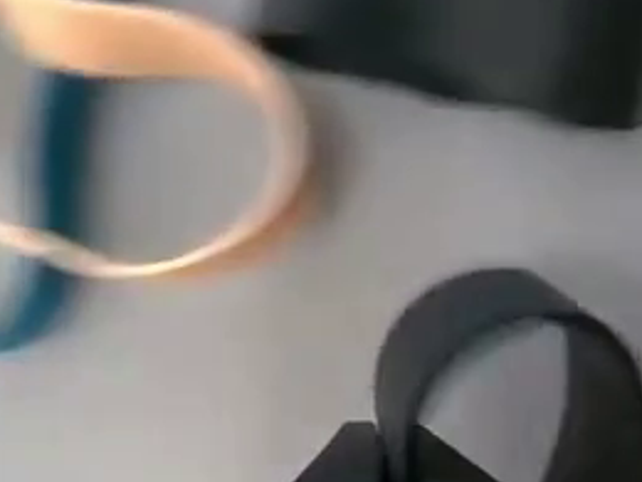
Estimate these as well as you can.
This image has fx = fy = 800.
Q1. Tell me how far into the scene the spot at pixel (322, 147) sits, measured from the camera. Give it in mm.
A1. 133 mm

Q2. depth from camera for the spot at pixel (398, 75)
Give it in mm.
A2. 114 mm

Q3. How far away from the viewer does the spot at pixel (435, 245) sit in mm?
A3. 126 mm

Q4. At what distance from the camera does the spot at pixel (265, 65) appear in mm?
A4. 122 mm

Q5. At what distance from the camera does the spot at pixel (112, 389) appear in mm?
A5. 154 mm

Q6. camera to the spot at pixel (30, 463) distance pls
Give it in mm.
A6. 165 mm

